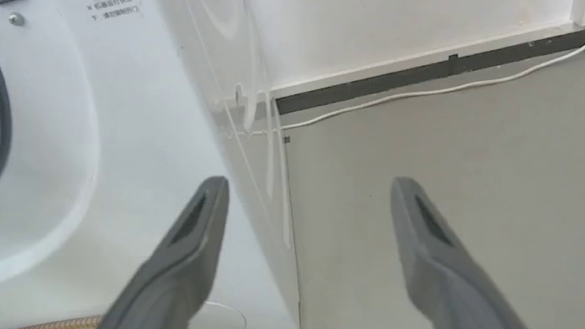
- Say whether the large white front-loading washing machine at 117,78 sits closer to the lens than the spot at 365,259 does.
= yes
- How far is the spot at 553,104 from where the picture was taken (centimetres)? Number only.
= 76.1
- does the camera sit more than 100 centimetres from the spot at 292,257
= no
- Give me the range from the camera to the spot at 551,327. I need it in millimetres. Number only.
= 481
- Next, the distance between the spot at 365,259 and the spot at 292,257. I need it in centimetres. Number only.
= 11.3
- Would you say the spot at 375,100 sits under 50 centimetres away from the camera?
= no
